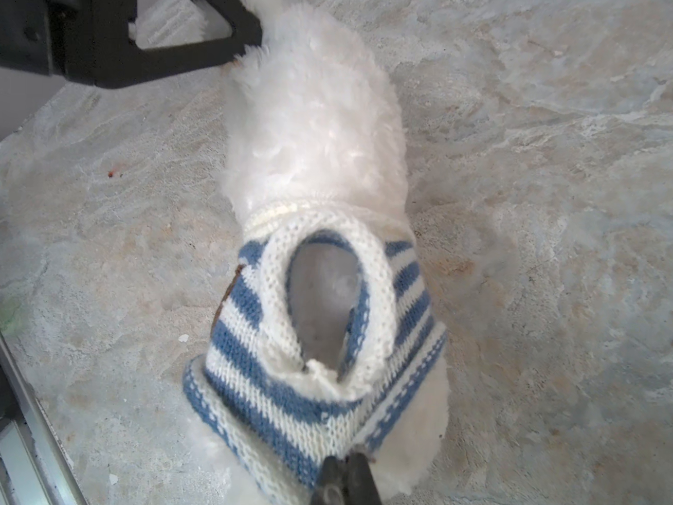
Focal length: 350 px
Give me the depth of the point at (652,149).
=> The point at (652,149) sits about 10.7 inches away.
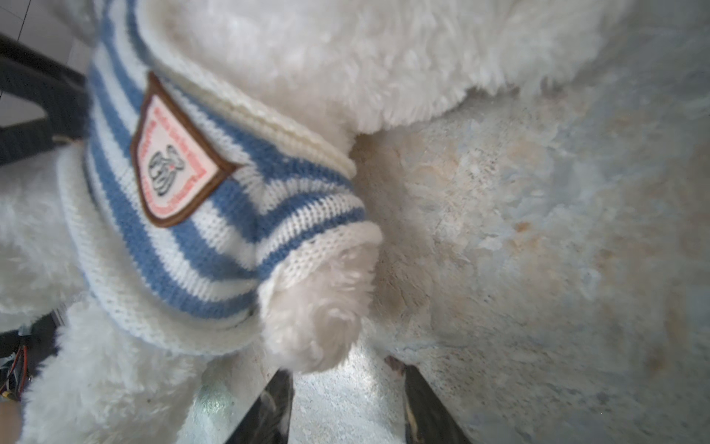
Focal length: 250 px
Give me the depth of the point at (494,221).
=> The point at (494,221) sits about 4.1 inches away.
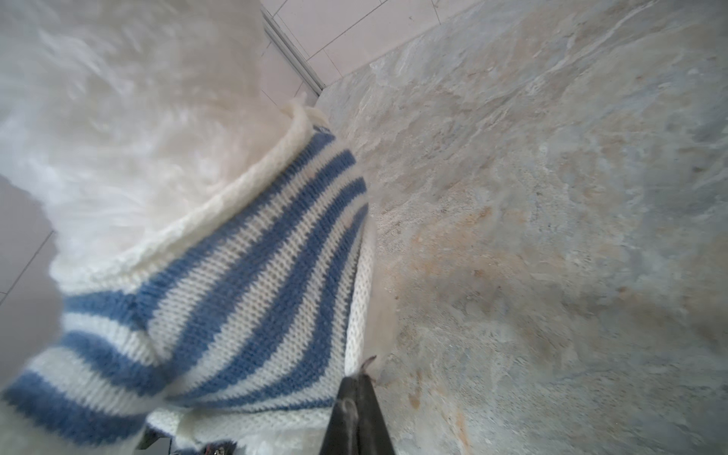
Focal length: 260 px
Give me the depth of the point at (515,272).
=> The point at (515,272) sits about 8.7 inches away.
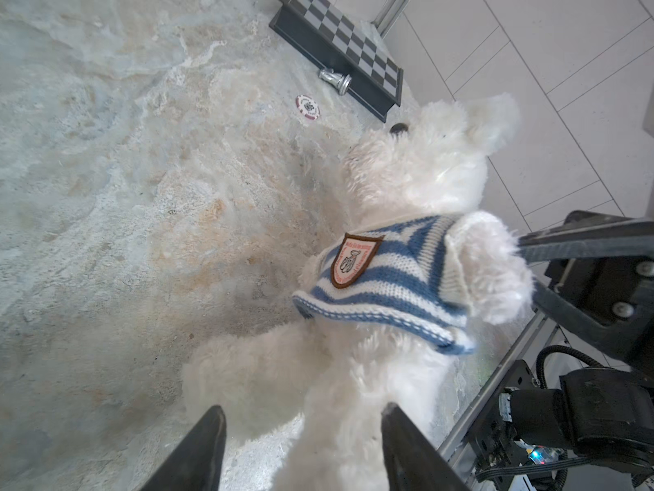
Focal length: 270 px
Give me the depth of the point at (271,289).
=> The point at (271,289) sits about 10.6 inches away.
